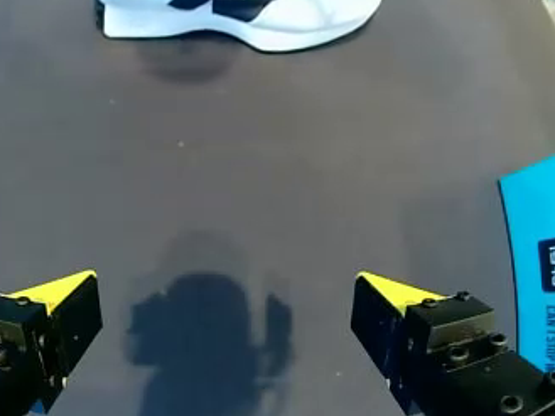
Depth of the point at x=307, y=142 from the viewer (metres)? 0.313 metres
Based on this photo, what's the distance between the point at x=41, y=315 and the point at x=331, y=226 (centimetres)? 25.8 centimetres
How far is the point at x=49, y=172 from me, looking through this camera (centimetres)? 26.4 centimetres
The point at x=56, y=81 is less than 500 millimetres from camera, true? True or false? true
